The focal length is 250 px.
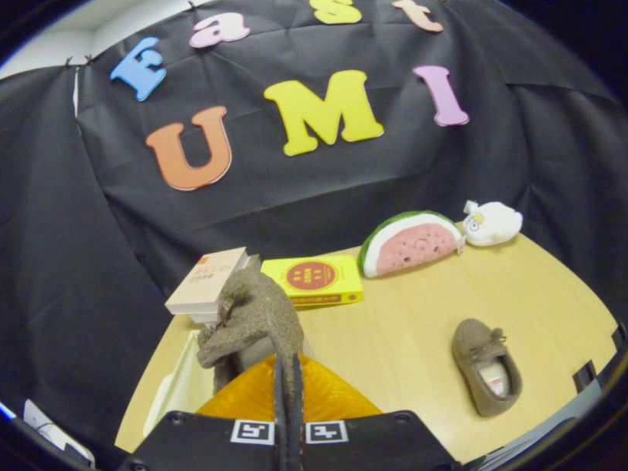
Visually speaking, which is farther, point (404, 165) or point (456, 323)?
point (404, 165)

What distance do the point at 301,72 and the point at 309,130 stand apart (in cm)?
25.5

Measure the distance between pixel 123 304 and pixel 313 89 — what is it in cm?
113.6

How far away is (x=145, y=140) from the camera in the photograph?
28.36 inches

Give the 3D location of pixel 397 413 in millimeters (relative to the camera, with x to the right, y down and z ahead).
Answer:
(32, 74, 63)

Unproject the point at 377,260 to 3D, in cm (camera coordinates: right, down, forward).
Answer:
(16.2, 7.2, 60.9)

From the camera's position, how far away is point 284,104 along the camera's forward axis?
0.721 metres

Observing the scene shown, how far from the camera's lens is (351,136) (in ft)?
2.563

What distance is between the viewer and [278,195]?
849mm

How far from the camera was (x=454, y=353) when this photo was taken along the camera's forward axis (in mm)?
334

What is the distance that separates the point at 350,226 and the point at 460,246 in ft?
1.355

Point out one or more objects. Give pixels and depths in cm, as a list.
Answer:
- book [314, 279]: 58.6 cm
- table [406, 333]: 42.5 cm
- box lid [176, 383]: 24.2 cm

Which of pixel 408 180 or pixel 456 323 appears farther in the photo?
pixel 408 180

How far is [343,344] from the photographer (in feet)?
1.437

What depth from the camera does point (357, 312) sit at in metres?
0.525

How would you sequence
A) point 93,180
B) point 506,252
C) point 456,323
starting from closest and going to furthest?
point 456,323, point 506,252, point 93,180

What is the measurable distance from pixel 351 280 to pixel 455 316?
0.867ft

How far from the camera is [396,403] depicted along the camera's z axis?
27.6 centimetres
